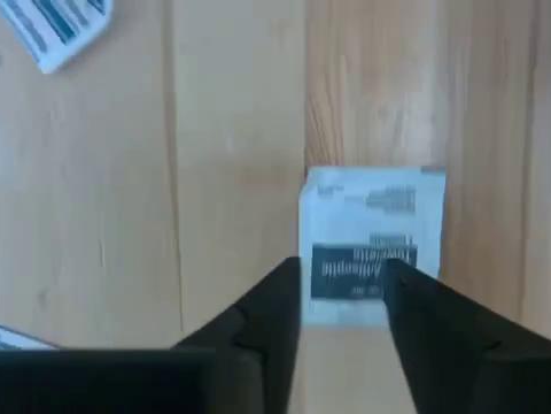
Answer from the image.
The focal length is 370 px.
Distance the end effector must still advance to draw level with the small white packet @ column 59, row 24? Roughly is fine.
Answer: 4 centimeters
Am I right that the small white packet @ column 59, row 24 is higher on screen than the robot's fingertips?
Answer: yes
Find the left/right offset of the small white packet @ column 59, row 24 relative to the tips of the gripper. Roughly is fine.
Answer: 9 centimeters left
